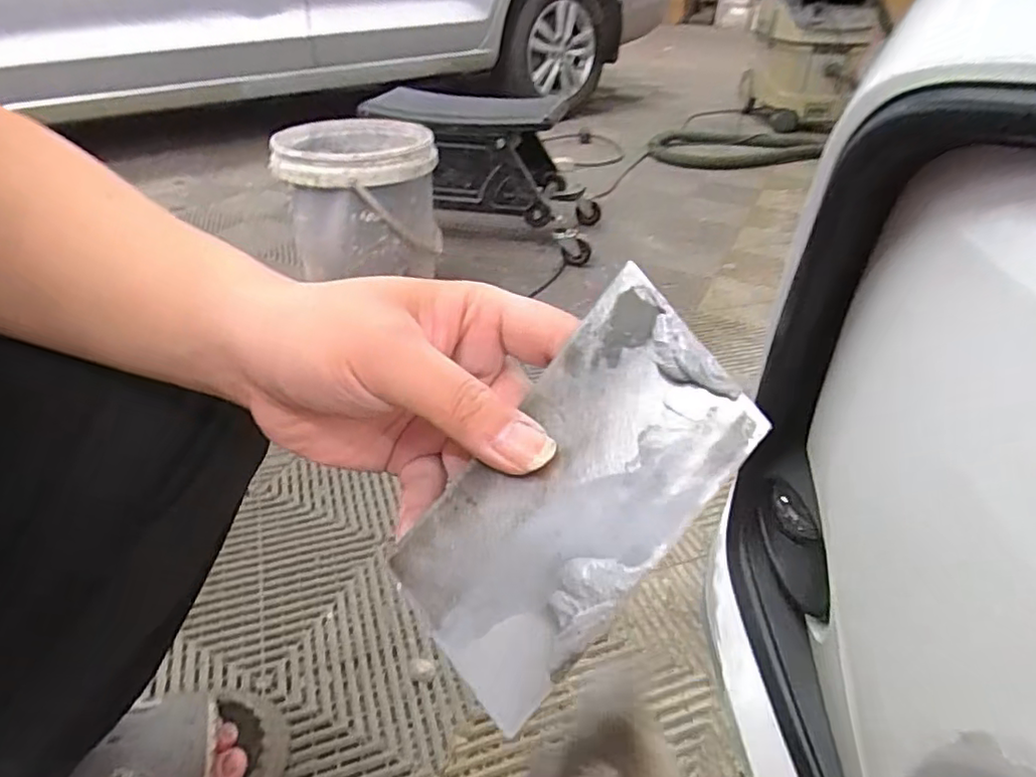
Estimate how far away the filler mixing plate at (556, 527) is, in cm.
19.5
